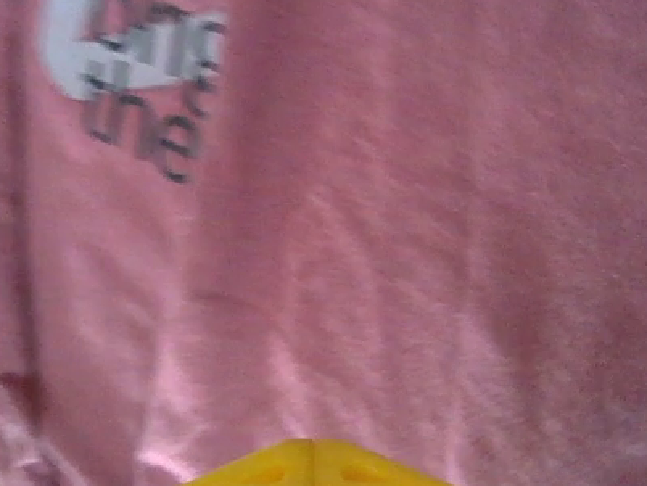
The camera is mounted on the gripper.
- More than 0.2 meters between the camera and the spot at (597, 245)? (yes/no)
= No.
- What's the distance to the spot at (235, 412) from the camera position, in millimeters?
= 150
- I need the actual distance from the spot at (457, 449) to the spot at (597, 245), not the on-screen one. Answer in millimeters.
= 49
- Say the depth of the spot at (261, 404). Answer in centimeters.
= 14.5
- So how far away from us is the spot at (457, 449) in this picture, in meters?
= 0.121
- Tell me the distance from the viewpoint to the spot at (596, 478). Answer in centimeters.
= 10.9
